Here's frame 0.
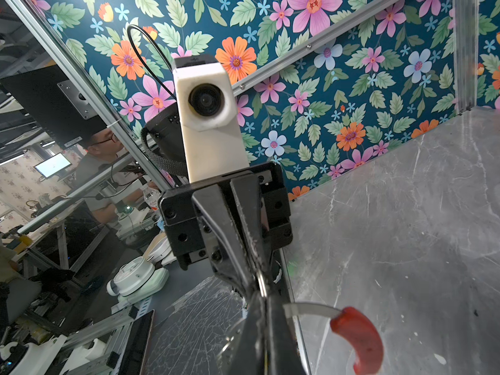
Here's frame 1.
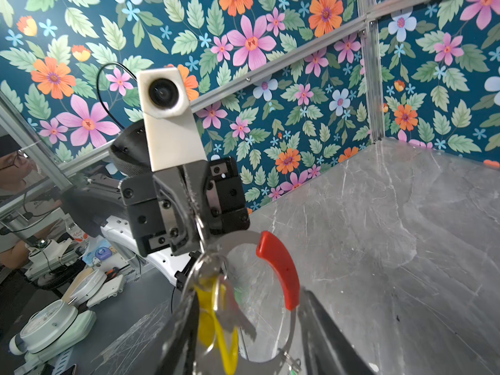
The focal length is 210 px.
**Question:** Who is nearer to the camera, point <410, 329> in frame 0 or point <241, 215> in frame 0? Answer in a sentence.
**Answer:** When point <410, 329> in frame 0 and point <241, 215> in frame 0 are compared by distance to the camera, the closer is point <241, 215> in frame 0.

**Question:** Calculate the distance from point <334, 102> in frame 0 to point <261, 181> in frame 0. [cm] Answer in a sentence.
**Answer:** distance from point <334, 102> in frame 0 to point <261, 181> in frame 0 is roughly 60.6 centimetres

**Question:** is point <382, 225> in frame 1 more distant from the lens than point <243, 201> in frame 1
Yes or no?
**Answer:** yes

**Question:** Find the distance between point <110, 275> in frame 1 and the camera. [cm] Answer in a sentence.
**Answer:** Point <110, 275> in frame 1 appears at a camera distance of 76.0 centimetres.

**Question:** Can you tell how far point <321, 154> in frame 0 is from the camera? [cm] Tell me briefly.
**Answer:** The depth of point <321, 154> in frame 0 is 74.1 centimetres.

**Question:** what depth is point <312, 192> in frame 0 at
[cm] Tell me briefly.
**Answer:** The camera depth at point <312, 192> in frame 0 is 70.6 centimetres.

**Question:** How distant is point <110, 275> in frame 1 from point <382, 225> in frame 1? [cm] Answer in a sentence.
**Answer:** Point <382, 225> in frame 1 and point <110, 275> in frame 1 are 87.9 centimetres apart.

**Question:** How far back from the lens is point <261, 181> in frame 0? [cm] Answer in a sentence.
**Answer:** The camera sees point <261, 181> in frame 0 at a depth of 18.1 centimetres.

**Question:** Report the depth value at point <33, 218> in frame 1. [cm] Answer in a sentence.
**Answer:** Along the camera's viewing axis, point <33, 218> in frame 1 is 64.7 centimetres out.

